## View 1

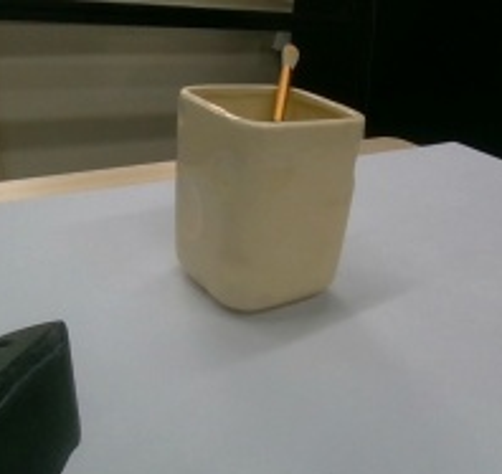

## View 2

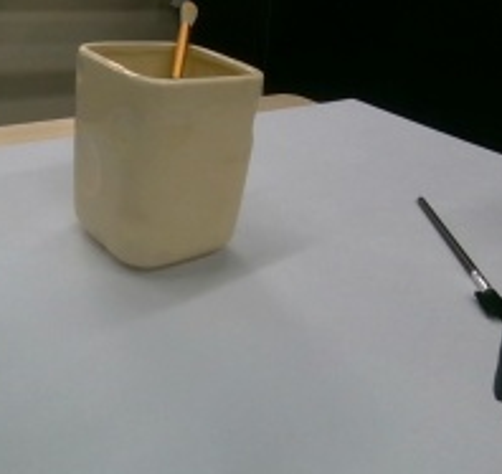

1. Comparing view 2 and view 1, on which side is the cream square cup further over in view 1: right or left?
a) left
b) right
b) right
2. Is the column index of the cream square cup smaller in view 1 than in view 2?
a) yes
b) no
b) no
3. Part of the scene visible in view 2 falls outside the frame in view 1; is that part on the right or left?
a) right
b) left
a) right
